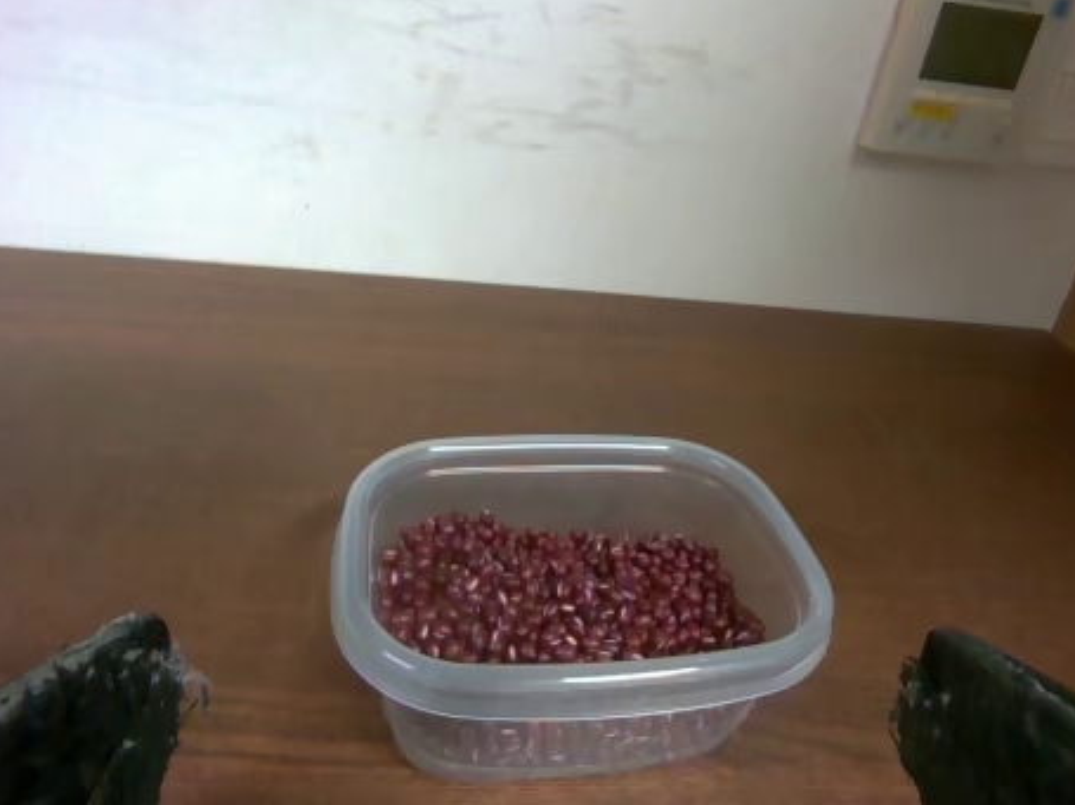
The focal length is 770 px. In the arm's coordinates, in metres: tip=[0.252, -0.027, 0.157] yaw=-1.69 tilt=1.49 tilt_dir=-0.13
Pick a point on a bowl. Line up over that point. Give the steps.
Bowl: at (528, 721)
Spot straight below the gripper: below the picture
Offset right in the picture: about 0.005 m
Offset up in the picture: about 0.072 m
Picture right, in the arm's axes = (cos(yaw), sin(yaw)) = (cos(-1.69), sin(-1.69)) = (-0.119, -0.993)
Picture up, in the arm's axes = (-sin(yaw), cos(yaw)) = (0.993, -0.119)
Move = offset right * picture right + offset up * picture up = 0.005 * (-0.119, -0.993) + 0.072 * (0.993, -0.119) = (0.071, -0.014) m
Goal = tip + move = (0.252, -0.027) + (0.071, -0.014) = (0.323, -0.041) m
Distance to move = sqrt(0.071^2 + (-0.014)^2) = 0.072 m
Lined up to begin with (within 0.02 m)? 0.072 >= 0.02, so no
